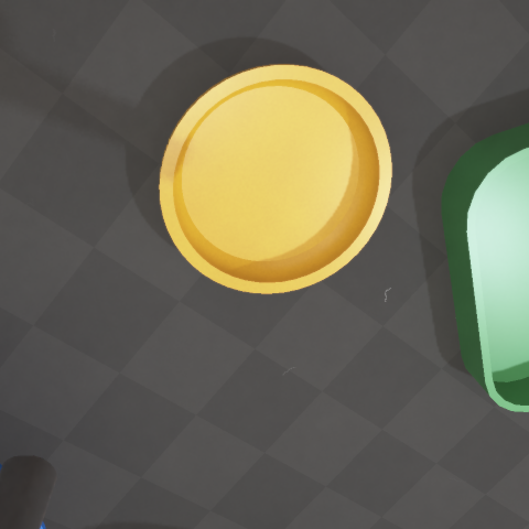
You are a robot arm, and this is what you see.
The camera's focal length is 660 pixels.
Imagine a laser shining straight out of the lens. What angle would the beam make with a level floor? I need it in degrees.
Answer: 62°.
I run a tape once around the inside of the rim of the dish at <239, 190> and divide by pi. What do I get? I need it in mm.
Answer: 57mm.
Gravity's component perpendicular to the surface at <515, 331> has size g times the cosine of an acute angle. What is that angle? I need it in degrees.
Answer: 0°.
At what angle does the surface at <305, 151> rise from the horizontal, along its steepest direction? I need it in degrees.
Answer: 0°.
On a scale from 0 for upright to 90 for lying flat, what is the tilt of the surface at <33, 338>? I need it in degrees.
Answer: 90°.
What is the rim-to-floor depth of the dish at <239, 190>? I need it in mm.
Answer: 8mm.
